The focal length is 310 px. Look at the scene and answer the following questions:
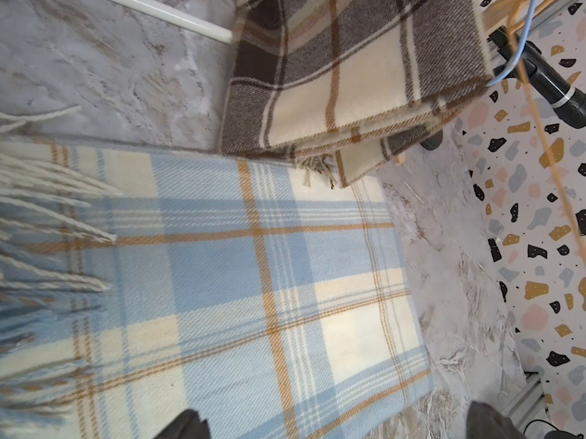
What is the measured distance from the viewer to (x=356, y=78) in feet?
0.91

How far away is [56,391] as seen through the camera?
0.21m

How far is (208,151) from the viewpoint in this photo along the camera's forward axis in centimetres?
33.5

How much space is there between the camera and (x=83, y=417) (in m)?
0.21

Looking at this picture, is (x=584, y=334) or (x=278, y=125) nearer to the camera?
(x=278, y=125)

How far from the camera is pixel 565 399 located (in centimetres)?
57.1

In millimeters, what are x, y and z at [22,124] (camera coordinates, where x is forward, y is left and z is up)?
(258, 189, 62)

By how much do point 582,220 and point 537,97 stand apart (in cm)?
27.7

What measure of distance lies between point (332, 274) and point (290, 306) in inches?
2.77

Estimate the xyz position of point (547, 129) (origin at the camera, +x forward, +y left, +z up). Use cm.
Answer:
(63.0, -57.1, 19.1)

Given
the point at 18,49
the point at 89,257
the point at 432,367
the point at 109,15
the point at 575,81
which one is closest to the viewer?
the point at 89,257

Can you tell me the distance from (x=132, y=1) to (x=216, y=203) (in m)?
0.19

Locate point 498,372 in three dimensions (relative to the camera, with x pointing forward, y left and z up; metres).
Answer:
(0.530, -0.402, -0.280)

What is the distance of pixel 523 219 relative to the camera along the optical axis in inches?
25.87

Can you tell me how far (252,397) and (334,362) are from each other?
99 mm

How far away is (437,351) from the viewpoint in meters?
0.45

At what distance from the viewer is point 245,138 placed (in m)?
0.33

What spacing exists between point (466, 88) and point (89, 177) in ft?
0.95

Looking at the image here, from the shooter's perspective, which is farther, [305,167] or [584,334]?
[584,334]

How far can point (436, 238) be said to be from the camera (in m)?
0.53

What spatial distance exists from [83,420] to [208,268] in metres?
0.12

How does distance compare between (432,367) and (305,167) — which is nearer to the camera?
(305,167)

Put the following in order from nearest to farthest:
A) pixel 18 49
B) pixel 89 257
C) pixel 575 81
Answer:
pixel 89 257 < pixel 18 49 < pixel 575 81
